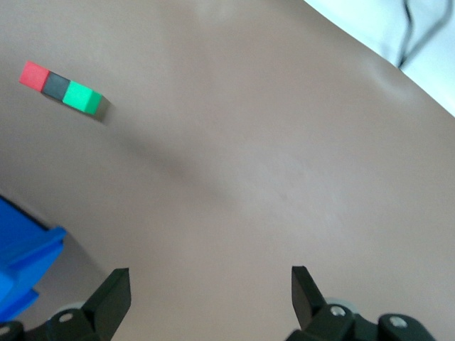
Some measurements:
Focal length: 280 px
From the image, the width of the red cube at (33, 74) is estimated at 36 millimeters.
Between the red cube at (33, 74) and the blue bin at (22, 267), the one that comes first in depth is the blue bin.
